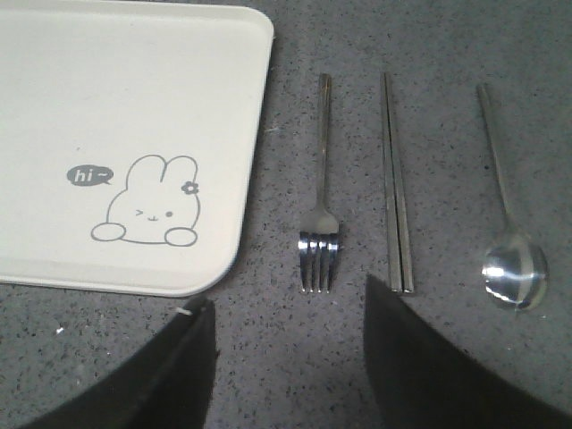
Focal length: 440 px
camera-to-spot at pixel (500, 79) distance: 35 cm
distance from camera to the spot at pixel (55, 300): 26 cm
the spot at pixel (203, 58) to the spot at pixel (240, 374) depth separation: 13 cm
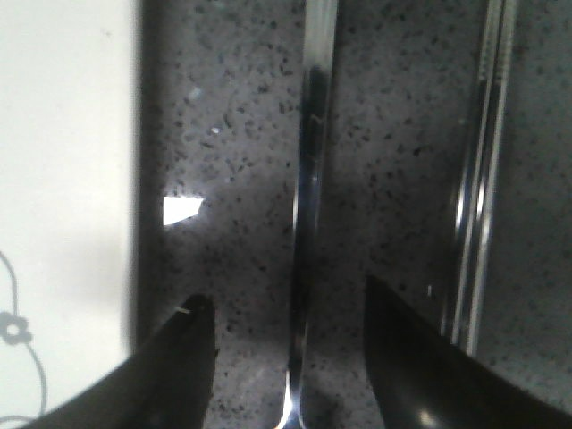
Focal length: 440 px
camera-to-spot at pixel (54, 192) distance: 13 cm
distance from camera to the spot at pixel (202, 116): 13 cm
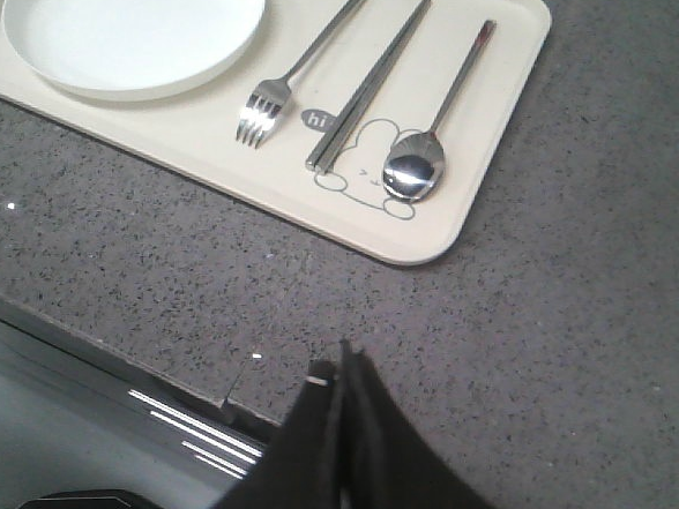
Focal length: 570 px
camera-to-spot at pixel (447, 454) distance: 28 cm
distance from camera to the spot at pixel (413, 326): 31 cm
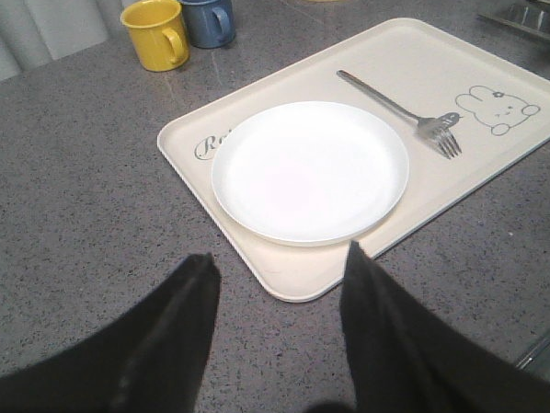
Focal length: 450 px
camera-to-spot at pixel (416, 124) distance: 47 cm
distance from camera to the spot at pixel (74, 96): 57 cm
